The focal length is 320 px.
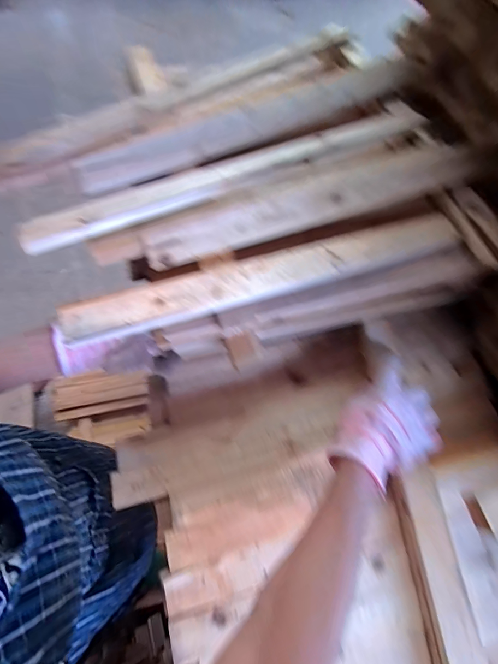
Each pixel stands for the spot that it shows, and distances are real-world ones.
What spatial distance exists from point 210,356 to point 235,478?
0.17 m

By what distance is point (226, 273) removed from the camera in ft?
1.19

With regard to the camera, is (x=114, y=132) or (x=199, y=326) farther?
(x=114, y=132)

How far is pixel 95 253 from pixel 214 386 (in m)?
0.23

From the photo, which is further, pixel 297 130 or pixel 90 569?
pixel 297 130

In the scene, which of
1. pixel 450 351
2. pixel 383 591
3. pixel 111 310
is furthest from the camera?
pixel 450 351

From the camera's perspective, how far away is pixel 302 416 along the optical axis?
0.46 metres

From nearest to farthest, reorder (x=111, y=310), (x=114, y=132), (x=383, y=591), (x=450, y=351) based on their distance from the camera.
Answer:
1. (x=111, y=310)
2. (x=383, y=591)
3. (x=114, y=132)
4. (x=450, y=351)

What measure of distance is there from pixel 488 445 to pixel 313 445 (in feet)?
0.80

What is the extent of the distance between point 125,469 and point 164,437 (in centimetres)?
6.1

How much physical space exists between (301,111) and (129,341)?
38.8cm

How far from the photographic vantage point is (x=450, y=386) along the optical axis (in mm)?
492

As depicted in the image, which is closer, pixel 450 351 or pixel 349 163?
pixel 349 163

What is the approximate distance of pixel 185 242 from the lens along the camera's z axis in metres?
0.37

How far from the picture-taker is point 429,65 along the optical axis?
531 millimetres

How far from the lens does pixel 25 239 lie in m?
0.35

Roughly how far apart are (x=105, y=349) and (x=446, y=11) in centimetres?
67.9

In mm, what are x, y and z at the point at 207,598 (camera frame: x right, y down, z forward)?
(-47, 303, 368)

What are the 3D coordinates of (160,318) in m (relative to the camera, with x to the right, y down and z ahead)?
(-0.091, -0.014, 0.333)

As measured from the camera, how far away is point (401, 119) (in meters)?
0.47

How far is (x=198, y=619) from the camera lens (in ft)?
1.18

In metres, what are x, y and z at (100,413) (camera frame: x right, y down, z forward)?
(-0.584, 0.318, 1.273)

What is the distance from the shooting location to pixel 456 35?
47.9 centimetres
